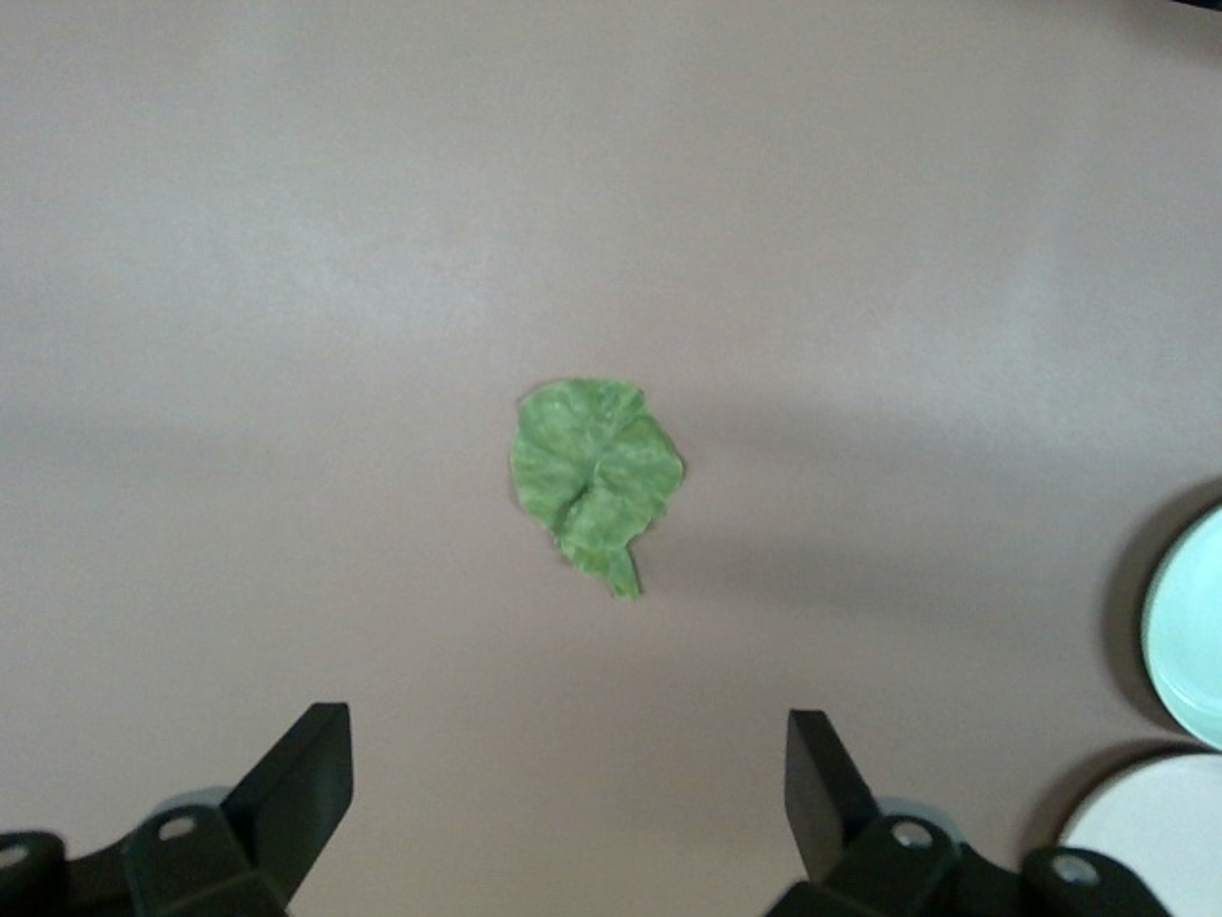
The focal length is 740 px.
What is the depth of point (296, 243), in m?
0.46
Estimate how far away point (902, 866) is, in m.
0.10
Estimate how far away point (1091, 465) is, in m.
0.51
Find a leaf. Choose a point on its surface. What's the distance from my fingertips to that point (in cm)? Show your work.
Where the fingertips would meet: pixel (570, 746), depth ≈ 16.4 cm
Leaf: pixel (596, 467), depth ≈ 48.8 cm
Forward = object depth − fingertip depth = 48.8 − 16.4 = 32.4 cm
Right of the fingertips ≈ -0.3 cm
Down from the fingertips ≈ -6.2 cm
Total distance = √(forward² + right² + down²) = √(32.4² + (-0.3)² + (-6.2)²) = 33.0 cm
